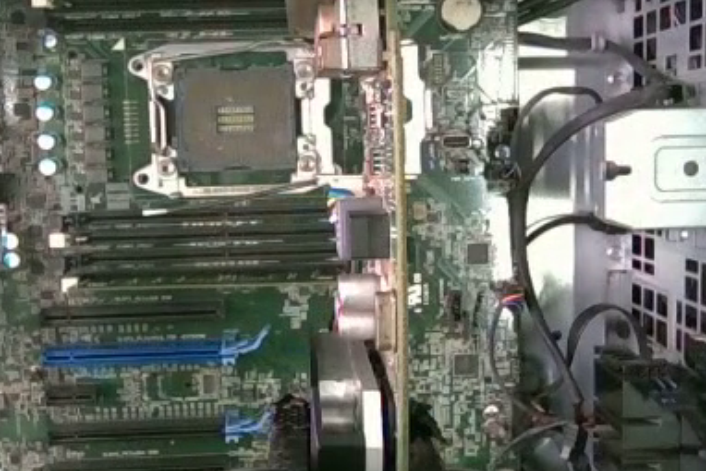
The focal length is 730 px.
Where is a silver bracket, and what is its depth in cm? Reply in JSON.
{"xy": [681, 165], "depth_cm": 29.4}
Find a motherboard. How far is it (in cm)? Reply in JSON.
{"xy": [143, 292], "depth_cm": 36.6}
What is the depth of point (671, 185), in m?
0.295
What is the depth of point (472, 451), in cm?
38.3
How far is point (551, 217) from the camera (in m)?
0.385
